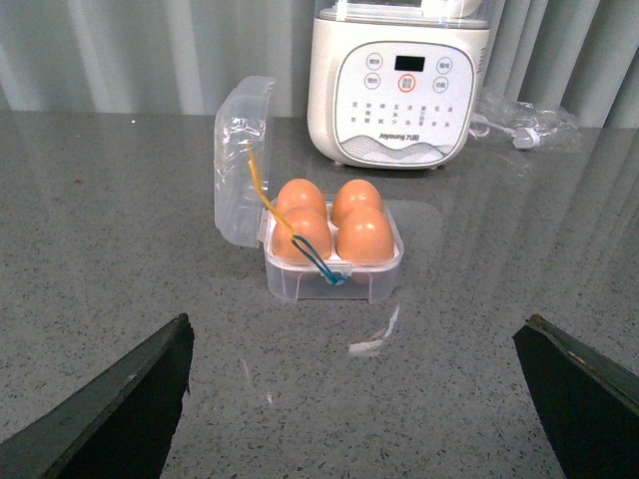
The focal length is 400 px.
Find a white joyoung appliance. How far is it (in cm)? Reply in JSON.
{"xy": [397, 65], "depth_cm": 41.6}
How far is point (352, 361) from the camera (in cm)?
24.6
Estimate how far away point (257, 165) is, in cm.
23.9
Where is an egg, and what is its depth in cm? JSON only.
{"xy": [355, 194], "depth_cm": 31.5}
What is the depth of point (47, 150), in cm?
53.1
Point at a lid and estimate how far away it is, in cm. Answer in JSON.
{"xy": [243, 120], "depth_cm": 22.4}
